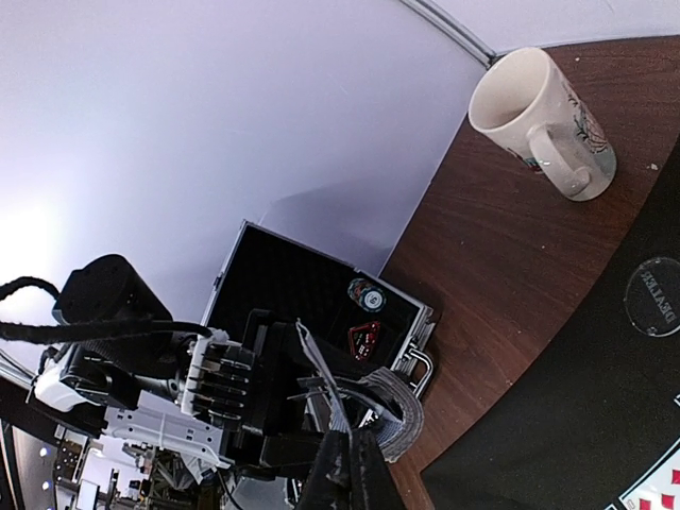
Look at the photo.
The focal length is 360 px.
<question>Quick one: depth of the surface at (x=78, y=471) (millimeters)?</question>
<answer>2373 mm.</answer>
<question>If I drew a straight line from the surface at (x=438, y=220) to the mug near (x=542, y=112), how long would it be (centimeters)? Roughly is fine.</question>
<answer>30 cm.</answer>
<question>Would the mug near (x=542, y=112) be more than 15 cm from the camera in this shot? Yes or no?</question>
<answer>Yes.</answer>
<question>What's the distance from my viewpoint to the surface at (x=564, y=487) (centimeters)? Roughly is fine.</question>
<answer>20 cm.</answer>
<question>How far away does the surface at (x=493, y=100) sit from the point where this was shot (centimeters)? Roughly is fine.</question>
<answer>30 cm.</answer>
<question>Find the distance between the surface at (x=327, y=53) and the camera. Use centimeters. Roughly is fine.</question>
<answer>53 cm.</answer>
